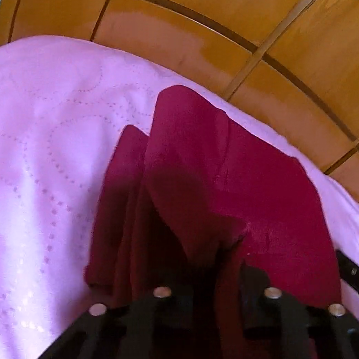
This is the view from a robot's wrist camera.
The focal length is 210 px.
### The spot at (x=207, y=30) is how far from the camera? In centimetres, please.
38.5

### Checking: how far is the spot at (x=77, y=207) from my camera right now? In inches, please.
6.6

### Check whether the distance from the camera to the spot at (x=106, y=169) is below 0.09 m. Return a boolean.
false

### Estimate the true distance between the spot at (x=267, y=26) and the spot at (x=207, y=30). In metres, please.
0.131

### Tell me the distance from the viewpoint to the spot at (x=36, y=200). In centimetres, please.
15.2

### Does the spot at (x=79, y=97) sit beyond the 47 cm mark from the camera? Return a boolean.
false

